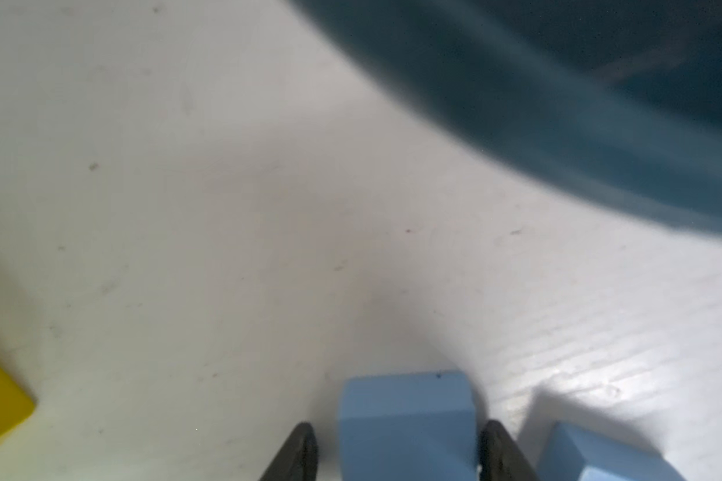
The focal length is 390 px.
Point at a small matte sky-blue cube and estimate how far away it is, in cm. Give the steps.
Pixel: (407, 416)
Edge pixels: (340, 465), (477, 457)
Size in the image = √((477 - 340)² + (465 - 457)²) = 137 px
Actual size ≈ 2.9 cm
Distance from the camera = focal length × actual size / size in the image = 390 × 2.9 / 137 = 8.3 cm
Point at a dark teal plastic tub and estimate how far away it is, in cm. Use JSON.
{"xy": [609, 28], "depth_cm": 8.0}
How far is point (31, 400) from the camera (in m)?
0.094
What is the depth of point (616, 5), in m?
0.079
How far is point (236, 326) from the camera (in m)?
0.093
